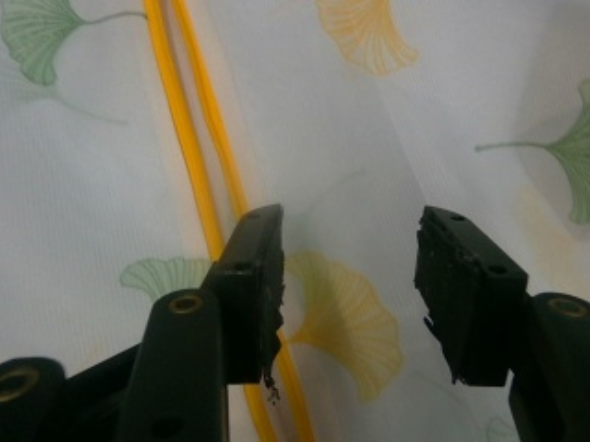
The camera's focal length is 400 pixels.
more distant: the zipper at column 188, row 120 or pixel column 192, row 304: the zipper at column 188, row 120
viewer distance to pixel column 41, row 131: 6.1 inches
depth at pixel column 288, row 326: 5.7 inches
